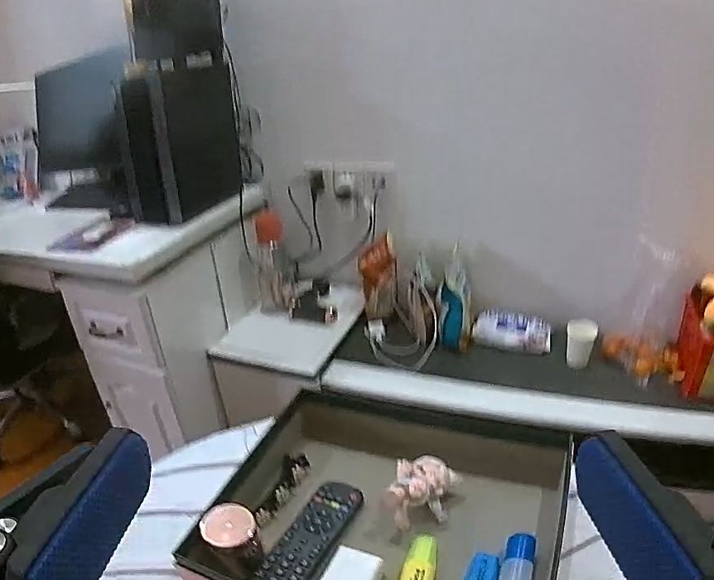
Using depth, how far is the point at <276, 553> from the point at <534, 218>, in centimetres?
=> 99.7 centimetres
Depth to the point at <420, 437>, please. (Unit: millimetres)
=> 485 millimetres
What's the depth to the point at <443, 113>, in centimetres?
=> 113.6 centimetres
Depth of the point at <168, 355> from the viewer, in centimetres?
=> 108.8 centimetres
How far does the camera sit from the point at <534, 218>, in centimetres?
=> 115.7 centimetres
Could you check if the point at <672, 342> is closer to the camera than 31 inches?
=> no
